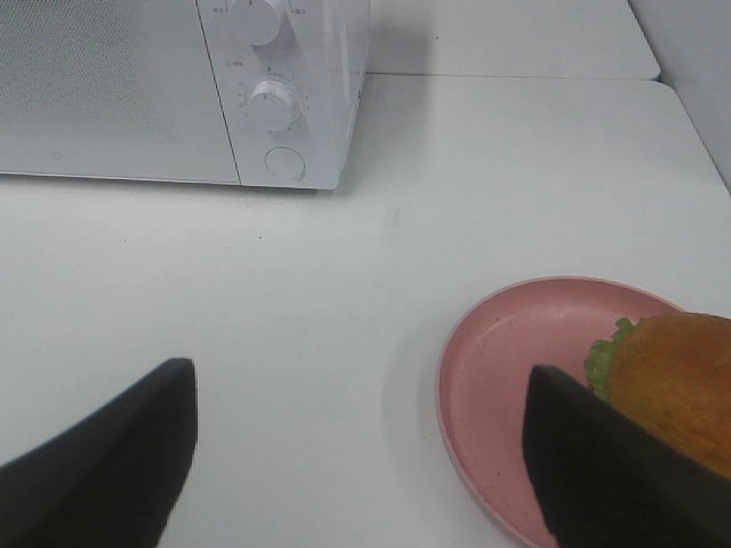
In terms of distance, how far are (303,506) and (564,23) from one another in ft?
2.09

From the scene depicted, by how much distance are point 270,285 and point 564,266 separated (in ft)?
0.79

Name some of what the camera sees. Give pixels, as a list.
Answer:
- burger (680, 383)

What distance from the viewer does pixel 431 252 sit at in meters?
0.48

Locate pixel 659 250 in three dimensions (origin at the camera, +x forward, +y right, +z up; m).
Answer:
(0.464, 0.236, 0.002)

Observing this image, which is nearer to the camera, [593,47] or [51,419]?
[51,419]

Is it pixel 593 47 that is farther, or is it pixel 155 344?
pixel 593 47

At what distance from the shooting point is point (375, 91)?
2.140 feet

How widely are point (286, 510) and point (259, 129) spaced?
0.29m

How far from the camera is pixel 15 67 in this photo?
45.5cm

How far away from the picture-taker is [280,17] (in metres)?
0.41

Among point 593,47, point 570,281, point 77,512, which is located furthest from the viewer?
point 593,47

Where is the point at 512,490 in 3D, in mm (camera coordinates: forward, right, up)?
(339, 86, -139)

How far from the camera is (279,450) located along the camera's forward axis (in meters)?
0.38

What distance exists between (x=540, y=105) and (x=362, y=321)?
12.88 inches

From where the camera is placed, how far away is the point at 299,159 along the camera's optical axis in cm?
50.0

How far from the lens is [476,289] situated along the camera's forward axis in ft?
1.49

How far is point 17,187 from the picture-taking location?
58.9cm
